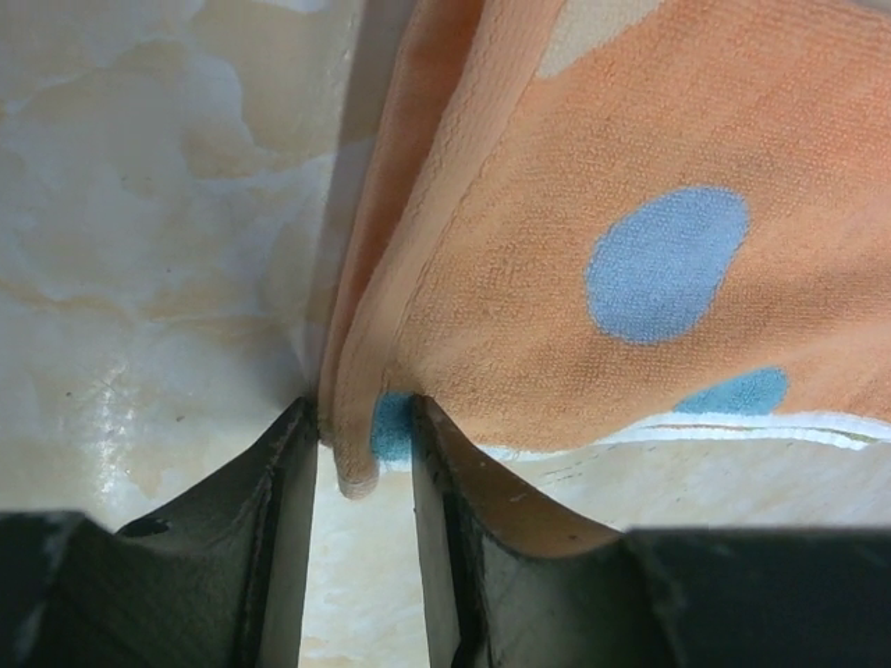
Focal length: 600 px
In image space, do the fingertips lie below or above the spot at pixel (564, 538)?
Above.

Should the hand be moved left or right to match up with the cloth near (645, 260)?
Right.

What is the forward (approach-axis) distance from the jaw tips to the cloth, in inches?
1.2 inches.

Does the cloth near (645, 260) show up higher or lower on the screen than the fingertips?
Higher.

